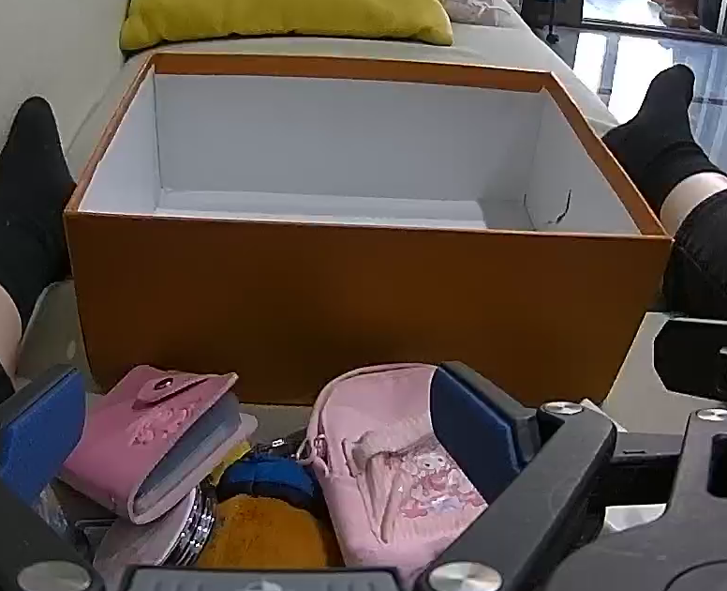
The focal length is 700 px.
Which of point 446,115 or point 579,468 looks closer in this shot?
point 579,468

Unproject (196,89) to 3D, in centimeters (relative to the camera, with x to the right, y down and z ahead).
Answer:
(-11.9, -14.8, 48.0)

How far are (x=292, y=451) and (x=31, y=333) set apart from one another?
21.8 centimetres

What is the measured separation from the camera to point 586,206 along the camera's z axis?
433mm

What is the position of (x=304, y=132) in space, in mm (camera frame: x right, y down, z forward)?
(-43, -120, 510)

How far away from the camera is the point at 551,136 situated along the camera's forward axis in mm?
496

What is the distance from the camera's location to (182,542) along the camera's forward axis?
252 mm

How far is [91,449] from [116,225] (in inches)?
4.08

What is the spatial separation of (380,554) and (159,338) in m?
0.165

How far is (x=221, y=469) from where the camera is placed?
288mm

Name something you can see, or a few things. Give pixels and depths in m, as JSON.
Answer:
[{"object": "pink card wallet", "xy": [155, 447], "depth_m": 0.271}, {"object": "empty orange box", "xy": [352, 296], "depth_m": 0.334}, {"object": "pink pouch", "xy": [390, 475], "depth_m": 0.287}]

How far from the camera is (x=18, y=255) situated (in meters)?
0.428

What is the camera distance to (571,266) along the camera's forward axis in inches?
13.00

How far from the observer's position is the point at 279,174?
1.743 ft

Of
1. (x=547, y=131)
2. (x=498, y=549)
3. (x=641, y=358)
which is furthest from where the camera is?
(x=547, y=131)

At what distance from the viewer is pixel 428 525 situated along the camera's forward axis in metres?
0.271

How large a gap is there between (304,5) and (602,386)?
67.6cm

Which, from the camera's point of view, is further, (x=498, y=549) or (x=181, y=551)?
(x=181, y=551)
